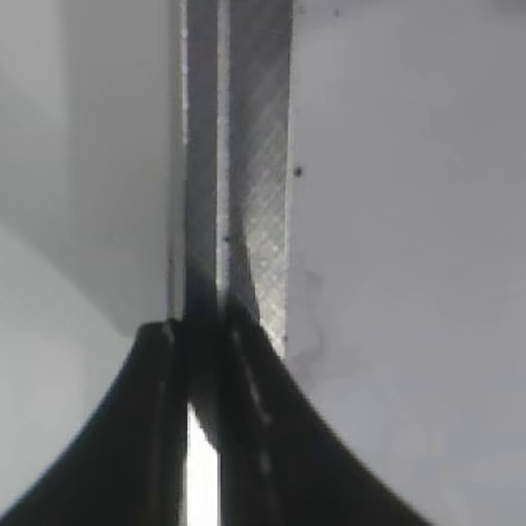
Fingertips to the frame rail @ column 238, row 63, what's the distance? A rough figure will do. 5 centimeters
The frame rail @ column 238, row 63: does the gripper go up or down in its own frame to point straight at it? up
